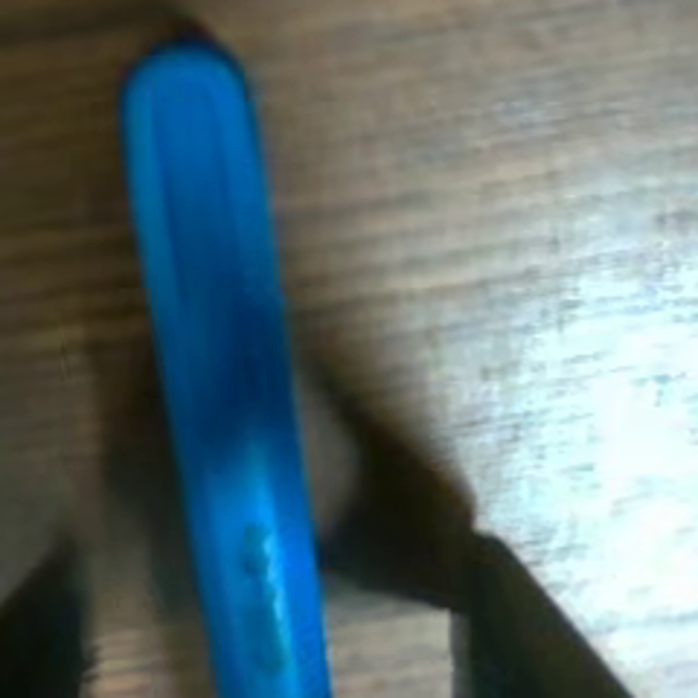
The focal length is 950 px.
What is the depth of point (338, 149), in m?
0.081
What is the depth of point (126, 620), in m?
0.099
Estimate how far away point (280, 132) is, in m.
0.080
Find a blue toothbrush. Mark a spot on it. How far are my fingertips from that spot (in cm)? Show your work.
Where the fingertips would meet: pixel (233, 596), depth ≈ 9.5 cm
Blue toothbrush: pixel (196, 161), depth ≈ 7.6 cm
Ahead = object depth - fingertip depth = 7.6 - 9.5 = -1.9 cm
Right of the fingertips ≈ -0.3 cm
Down from the fingertips ≈ -4.2 cm
Straight-line distance = sqrt(ahead^2 + right^2 + down^2) = sqrt((-1.9)^2 + (-0.3)^2 + (-4.2)^2) = 4.6 cm
